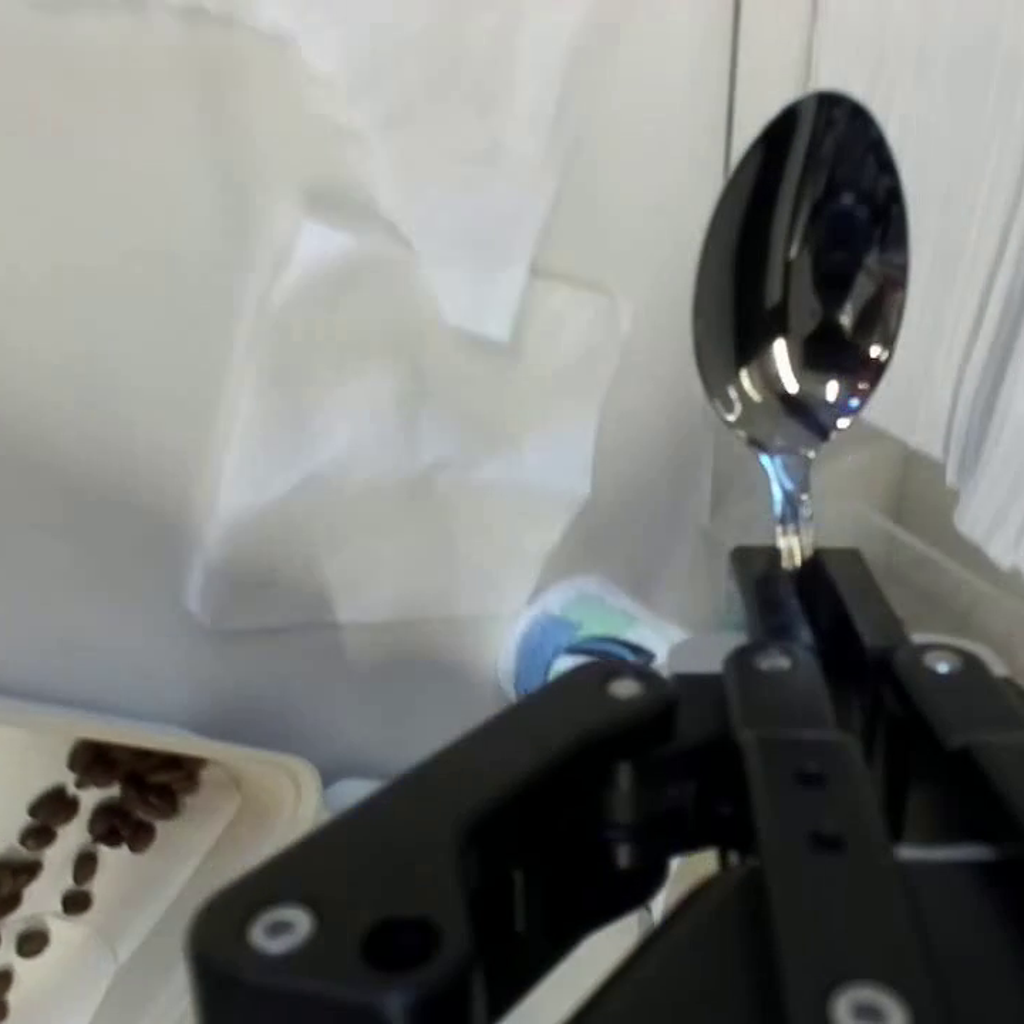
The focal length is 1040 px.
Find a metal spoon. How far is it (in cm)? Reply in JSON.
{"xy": [802, 260], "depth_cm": 16.0}
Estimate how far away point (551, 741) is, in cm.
10.9
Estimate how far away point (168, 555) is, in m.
0.288
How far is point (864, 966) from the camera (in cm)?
7.2
